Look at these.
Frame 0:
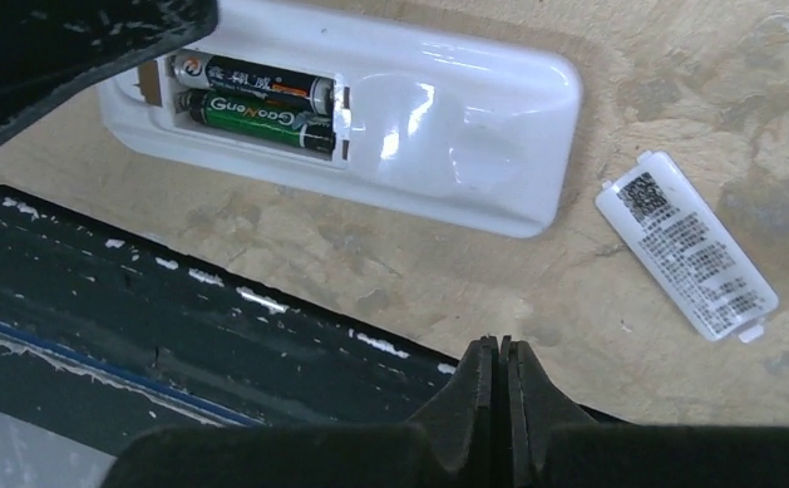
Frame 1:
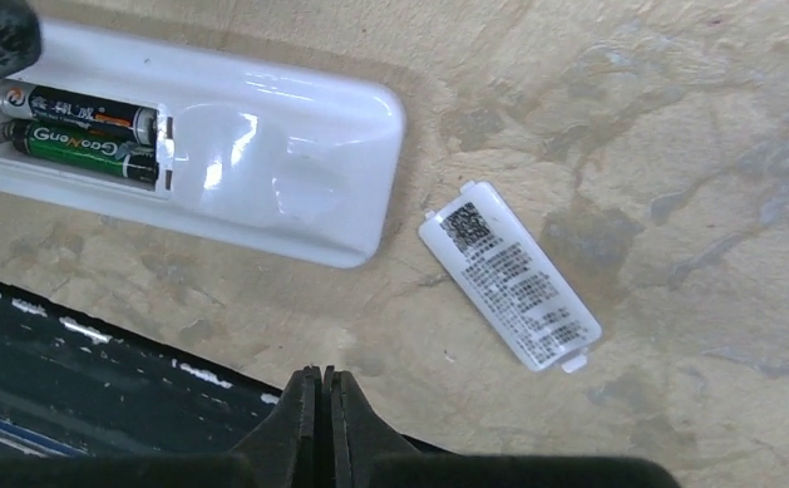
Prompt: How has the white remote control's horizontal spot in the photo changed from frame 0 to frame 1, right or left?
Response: left

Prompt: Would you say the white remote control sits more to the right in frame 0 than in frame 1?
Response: yes

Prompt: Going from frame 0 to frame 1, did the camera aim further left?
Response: no

